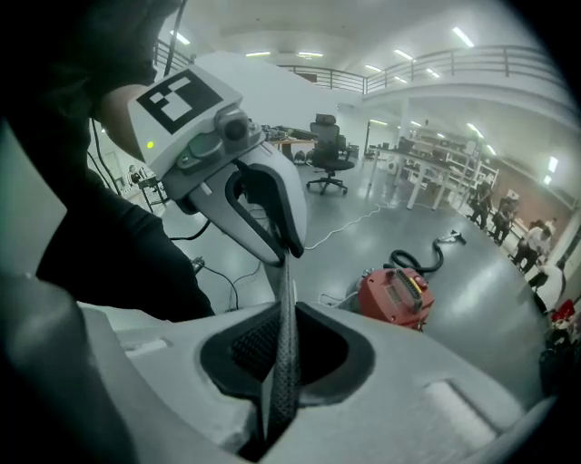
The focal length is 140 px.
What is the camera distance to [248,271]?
91.2 centimetres

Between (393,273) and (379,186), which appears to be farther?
(379,186)

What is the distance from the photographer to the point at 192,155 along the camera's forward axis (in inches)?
3.44

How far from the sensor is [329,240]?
45.26 inches

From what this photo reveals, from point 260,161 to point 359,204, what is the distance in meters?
1.917

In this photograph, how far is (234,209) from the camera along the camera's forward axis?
102 mm

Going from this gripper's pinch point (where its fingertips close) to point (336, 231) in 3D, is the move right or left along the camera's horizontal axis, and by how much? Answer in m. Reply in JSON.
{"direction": "right", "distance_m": 0.427}

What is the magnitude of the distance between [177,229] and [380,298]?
1.917 metres

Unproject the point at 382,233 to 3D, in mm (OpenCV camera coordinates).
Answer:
(909, 3, 1222)

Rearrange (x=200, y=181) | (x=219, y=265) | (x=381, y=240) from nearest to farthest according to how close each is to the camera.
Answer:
(x=200, y=181) → (x=219, y=265) → (x=381, y=240)

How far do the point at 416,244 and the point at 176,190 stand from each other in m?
1.657

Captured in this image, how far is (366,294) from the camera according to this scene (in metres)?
0.341

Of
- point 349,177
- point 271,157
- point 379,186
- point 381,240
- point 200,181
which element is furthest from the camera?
point 349,177

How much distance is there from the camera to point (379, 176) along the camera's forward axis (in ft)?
10.410

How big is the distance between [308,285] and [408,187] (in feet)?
11.742

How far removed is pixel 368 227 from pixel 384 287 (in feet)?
3.718

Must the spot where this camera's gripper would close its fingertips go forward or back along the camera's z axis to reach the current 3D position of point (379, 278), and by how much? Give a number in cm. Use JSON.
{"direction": "forward", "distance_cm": 25.5}

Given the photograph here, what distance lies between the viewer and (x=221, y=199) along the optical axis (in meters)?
0.100

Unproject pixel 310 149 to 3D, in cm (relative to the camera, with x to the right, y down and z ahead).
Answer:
(58.6, -269.6, 395.7)

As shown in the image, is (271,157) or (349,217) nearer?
(271,157)

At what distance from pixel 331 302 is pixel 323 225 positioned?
77.9 cm

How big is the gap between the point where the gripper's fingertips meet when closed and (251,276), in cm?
85.5

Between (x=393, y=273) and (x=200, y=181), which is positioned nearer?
(x=200, y=181)

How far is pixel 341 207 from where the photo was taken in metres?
1.655

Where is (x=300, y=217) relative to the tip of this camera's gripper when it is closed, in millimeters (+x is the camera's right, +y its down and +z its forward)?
(15, -66, 13)

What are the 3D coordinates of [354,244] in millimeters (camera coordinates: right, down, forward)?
(537, 96, 1108)

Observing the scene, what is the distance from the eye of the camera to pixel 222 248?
1095 millimetres
